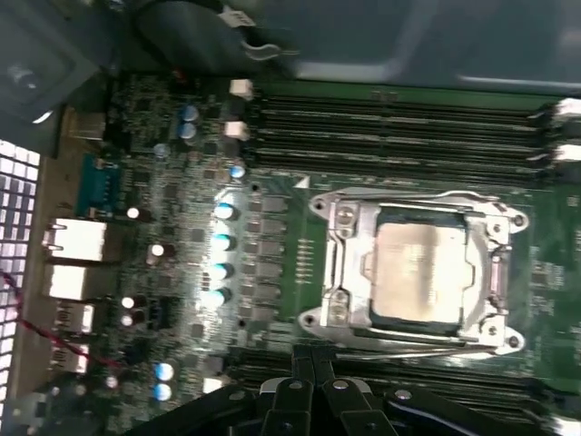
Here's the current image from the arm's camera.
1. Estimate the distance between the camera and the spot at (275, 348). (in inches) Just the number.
6.8
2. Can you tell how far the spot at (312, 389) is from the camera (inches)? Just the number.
4.1
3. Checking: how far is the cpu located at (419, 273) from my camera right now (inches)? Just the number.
6.5
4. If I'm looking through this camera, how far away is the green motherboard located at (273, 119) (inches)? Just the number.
7.1
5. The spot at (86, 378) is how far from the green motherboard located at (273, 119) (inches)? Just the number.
6.1
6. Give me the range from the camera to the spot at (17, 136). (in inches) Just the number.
5.4
